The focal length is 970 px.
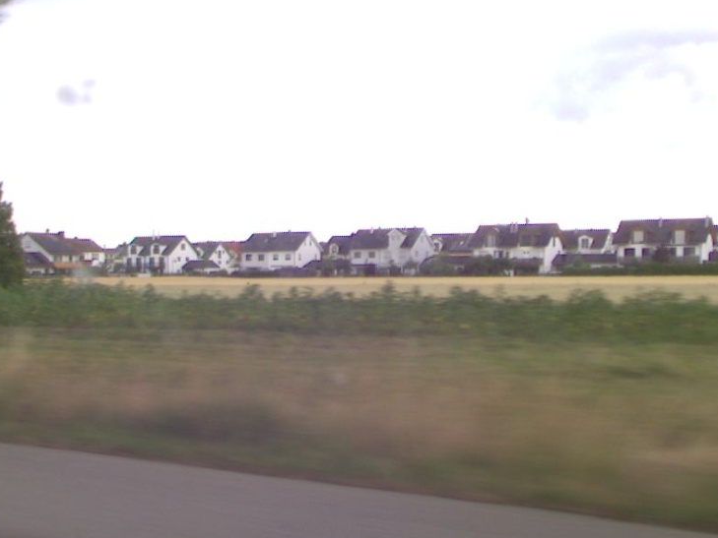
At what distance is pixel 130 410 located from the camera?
968 centimetres

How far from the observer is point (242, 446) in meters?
8.59

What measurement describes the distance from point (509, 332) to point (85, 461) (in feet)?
60.3

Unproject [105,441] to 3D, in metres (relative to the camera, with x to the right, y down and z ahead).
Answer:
(-2.44, 1.60, 9.16)

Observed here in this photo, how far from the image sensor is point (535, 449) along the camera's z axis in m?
7.39

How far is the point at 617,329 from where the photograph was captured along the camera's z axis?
73.7ft

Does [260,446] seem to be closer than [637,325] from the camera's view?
Yes

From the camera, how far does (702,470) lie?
298 inches

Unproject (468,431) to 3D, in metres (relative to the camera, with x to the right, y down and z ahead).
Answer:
(0.90, 1.29, 8.03)

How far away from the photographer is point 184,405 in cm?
949

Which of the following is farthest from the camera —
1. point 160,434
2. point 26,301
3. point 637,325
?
point 26,301

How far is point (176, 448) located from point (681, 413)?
5.07 metres

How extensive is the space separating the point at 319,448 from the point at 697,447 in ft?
10.6

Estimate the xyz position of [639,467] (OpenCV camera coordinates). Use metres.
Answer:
(2.03, 1.39, 7.12)

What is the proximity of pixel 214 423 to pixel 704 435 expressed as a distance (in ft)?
14.5

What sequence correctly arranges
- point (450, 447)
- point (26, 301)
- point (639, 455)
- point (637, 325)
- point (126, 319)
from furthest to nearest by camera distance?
point (26, 301), point (126, 319), point (637, 325), point (450, 447), point (639, 455)

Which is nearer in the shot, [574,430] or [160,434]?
[574,430]

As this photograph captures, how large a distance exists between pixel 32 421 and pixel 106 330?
59.0 ft

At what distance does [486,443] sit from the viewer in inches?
307

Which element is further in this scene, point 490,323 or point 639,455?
point 490,323

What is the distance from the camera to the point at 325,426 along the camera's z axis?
849cm

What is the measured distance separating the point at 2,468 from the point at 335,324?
2172 centimetres

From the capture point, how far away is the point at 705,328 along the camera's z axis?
24.2m
